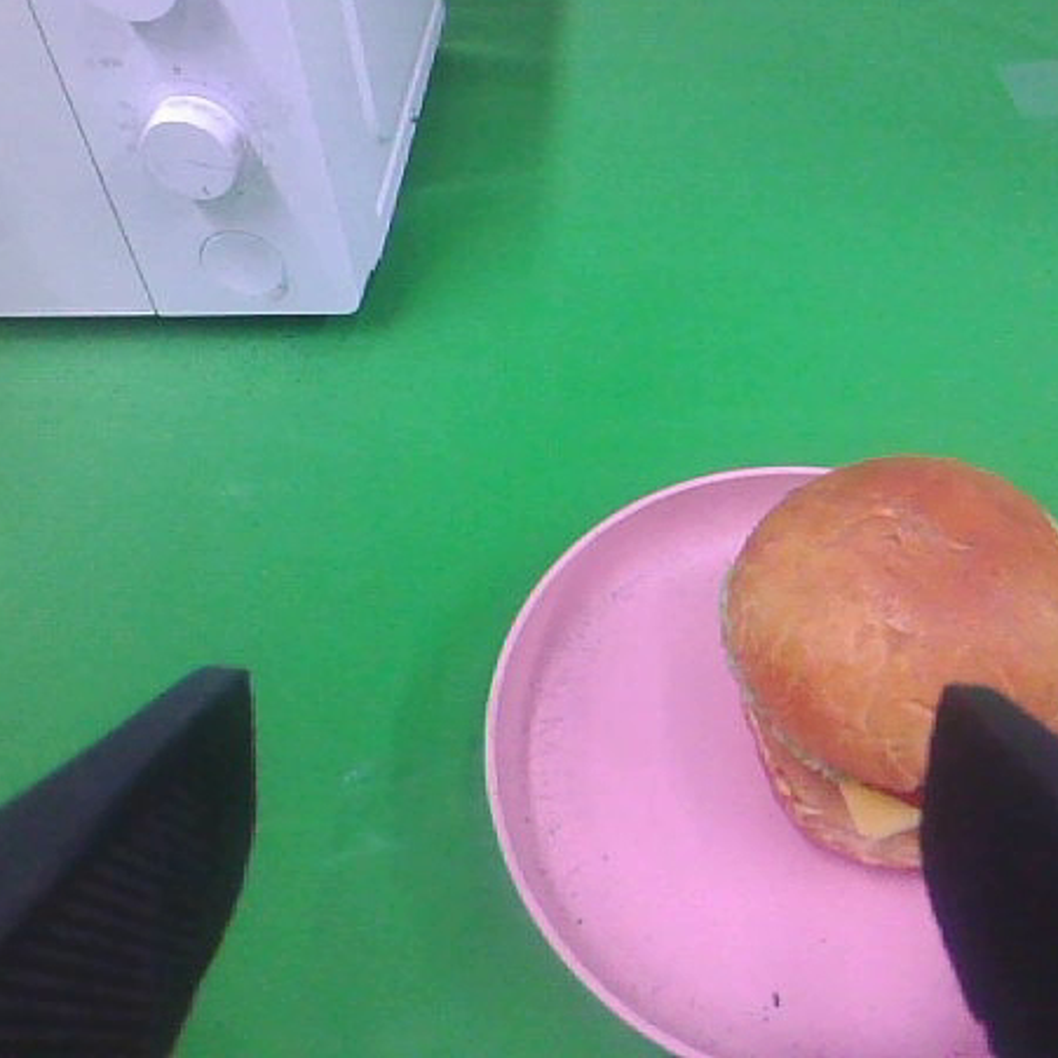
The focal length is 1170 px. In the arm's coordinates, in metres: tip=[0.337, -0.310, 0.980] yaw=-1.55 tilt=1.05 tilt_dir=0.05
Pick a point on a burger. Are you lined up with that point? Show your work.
Burger: at (918, 648)
Spot straight below the gripper: below the image
Offset right in the image: about 0.078 m
Offset up in the image: about 0.098 m
Image right, in the arm's axes = (cos(yaw), sin(yaw)) = (cos(-1.55), sin(-1.55)) = (0.021, -1.000)
Image up, in the arm's axes = (-sin(yaw), cos(yaw)) = (1.000, 0.021)
Move = offset right * image right + offset up * image up = 0.078 * (0.021, -1.000) + 0.098 * (1.000, 0.021) = (0.100, -0.076) m
New position = tip + move = (0.337, -0.310) + (0.100, -0.076) = (0.437, -0.386) m
Distance to move = sqrt(0.100^2 + (-0.076)^2) = 0.126 m
Lined up (within 0.02 m)? 0.126 >= 0.02, so no
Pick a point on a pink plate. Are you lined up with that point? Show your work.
Pink plate: at (601, 803)
Spot straight below the gripper: below the image
Offset right in the image: about -0.005 m
Offset up in the image: about 0.095 m
Image right, in the arm's axes = (cos(yaw), sin(yaw)) = (cos(-1.55), sin(-1.55)) = (0.021, -1.000)
Image up, in the arm's axes = (-sin(yaw), cos(yaw)) = (1.000, 0.021)
Move = offset right * image right + offset up * image up = -0.005 * (0.021, -1.000) + 0.095 * (1.000, 0.021) = (0.095, 0.007) m
New position = tip + move = (0.337, -0.310) + (0.095, 0.007) = (0.432, -0.303) m
Distance to move = sqrt(0.095^2 + 0.007^2) = 0.095 m
Lined up (within 0.02 m)? 0.095 >= 0.02, so no
